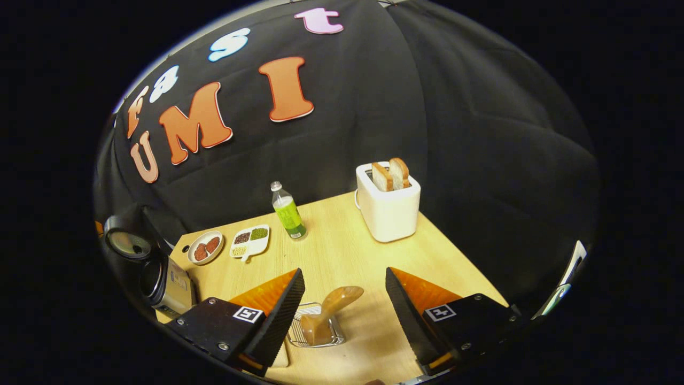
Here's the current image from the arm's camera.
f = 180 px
**Estimate the extra distance from the camera to pixel (444, 171) compared with pixel (449, 245). I need it in mm. Reply in plain English.**
About 306 mm.

**Point to the divided dish.**
(250, 240)

**Who's closer to the camera, pixel (347, 318) or the toaster? Reply in plain English.**
Pixel (347, 318) is in front.

**Find the table and give the pixel.**
(348, 251)

**round plate visible? True or false?**
true

